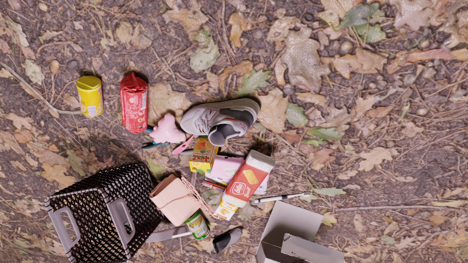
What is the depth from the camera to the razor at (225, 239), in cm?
141.4
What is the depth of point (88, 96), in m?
1.045
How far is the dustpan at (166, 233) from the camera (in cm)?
131.4
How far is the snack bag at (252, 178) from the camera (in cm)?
112.2
